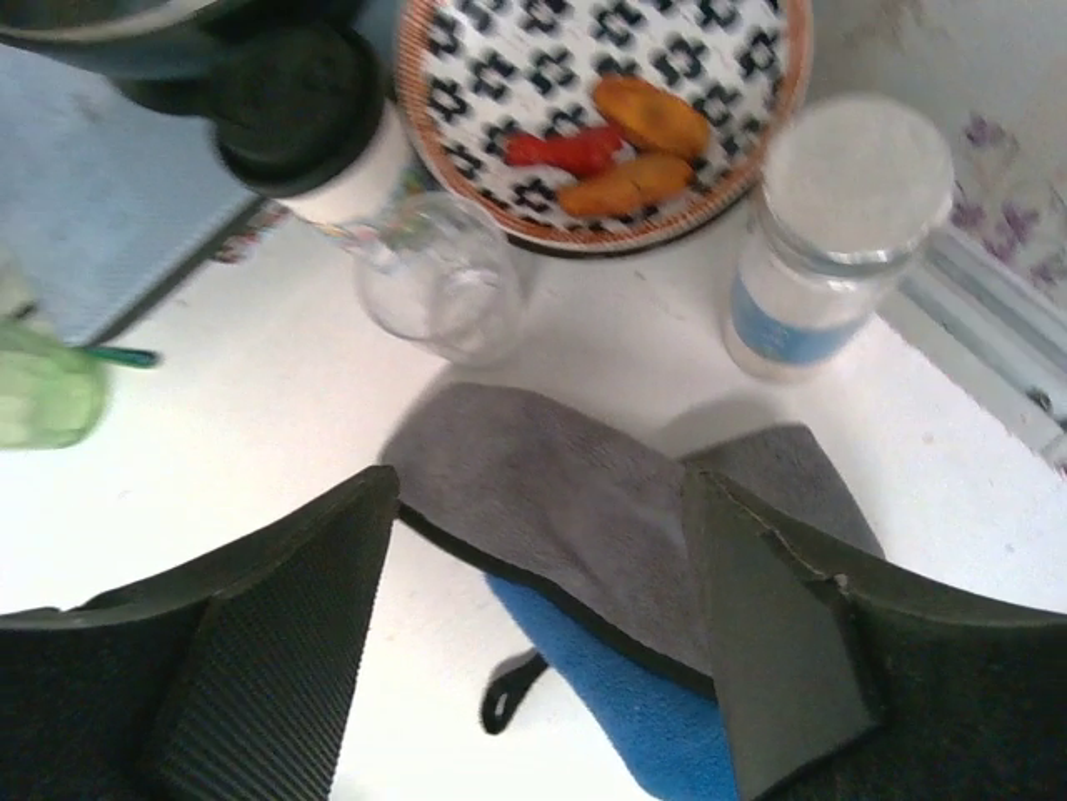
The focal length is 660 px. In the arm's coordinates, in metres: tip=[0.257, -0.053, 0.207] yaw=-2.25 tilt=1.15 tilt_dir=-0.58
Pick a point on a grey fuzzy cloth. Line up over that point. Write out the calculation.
Grey fuzzy cloth: at (542, 491)
Spot straight below the gripper: (600, 530)
Offset right in the picture ≈ -0.024 m
Offset up in the picture ≈ 0.018 m
Picture right, in the arm's axes = (cos(yaw), sin(yaw)) = (cos(-2.25), sin(-2.25)) = (-0.628, -0.778)
Picture up, in the arm's axes = (-sin(yaw), cos(yaw)) = (0.778, -0.628)
Move = offset right × picture right + offset up × picture up = -0.024 × (-0.628, -0.778) + 0.018 × (0.778, -0.628) = (0.029, 0.007) m
Target = tip + move = (0.257, -0.053) + (0.029, 0.007) = (0.286, -0.046) m
Length of the move = √(0.029² + 0.007²) = 0.030 m
Already lined up (within 0.02 m)? 0.030 ≥ 0.02, so no
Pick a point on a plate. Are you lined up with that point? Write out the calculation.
Plate: at (490, 70)
Spot straight below the gripper: (600, 530)
Offset right in the picture ≈ -0.053 m
Offset up in the picture ≈ 0.252 m
Picture right, in the arm's axes = (cos(yaw), sin(yaw)) = (cos(-2.25), sin(-2.25)) = (-0.628, -0.778)
Picture up, in the arm's axes = (-sin(yaw), cos(yaw)) = (0.778, -0.628)
Move = offset right × picture right + offset up × picture up = -0.053 × (-0.628, -0.778) + 0.252 × (0.778, -0.628) = (0.229, -0.117) m
Target = tip + move = (0.257, -0.053) + (0.229, -0.117) = (0.486, -0.170) m
Length of the move = √(0.229² + (-0.117)²) = 0.257 m
Lined up (within 0.02 m)? 0.257 ≥ 0.02, so no
